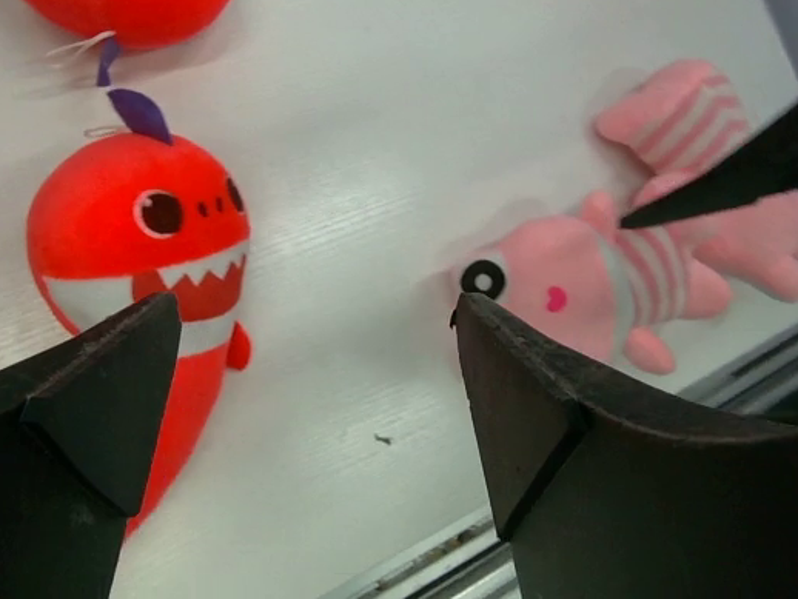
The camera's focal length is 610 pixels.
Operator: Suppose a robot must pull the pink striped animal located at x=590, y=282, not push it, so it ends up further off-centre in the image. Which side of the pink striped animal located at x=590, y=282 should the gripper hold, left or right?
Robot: Right
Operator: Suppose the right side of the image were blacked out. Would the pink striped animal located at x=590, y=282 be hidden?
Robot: Yes
